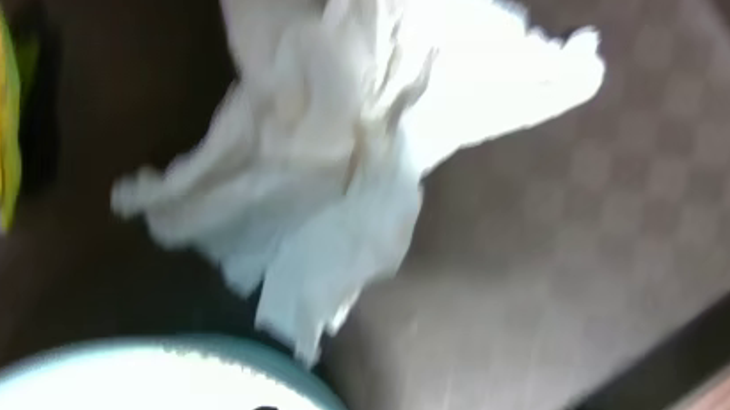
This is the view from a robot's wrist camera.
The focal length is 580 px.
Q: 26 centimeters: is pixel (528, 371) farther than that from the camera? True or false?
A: false
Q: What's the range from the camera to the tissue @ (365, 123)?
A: It's 14.6 centimeters away.
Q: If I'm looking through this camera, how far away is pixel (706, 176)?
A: Maybe 16.9 centimeters.
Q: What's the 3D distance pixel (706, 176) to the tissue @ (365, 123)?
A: Roughly 10.8 centimeters.
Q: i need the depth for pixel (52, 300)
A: 17.5 centimeters or so.
